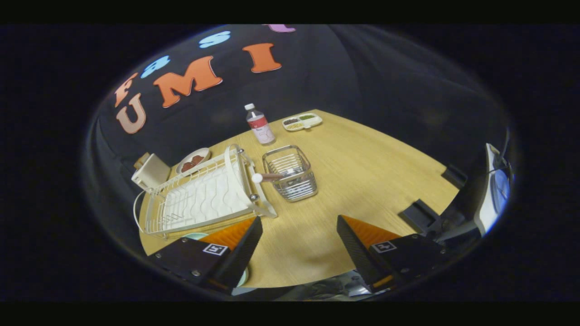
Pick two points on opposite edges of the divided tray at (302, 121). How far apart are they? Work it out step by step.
Real span ≈ 16.5 cm
Edge pixels: (282, 126), (321, 117)
Apparent span = √((321 - 282)² + (126 - 117)²) = 40 px
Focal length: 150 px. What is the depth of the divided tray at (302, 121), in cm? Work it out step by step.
Distance from the camera = focal length × real span / apparent span = 150 × 16.5 / 40 = 61.9 cm
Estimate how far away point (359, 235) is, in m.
0.092
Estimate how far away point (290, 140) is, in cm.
49.5
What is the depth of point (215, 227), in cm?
26.2
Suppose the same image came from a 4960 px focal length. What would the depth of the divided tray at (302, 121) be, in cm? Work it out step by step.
Distance from the camera = focal length × real span / apparent span = 4960 × 16.5 / 40 = 2046.0 cm
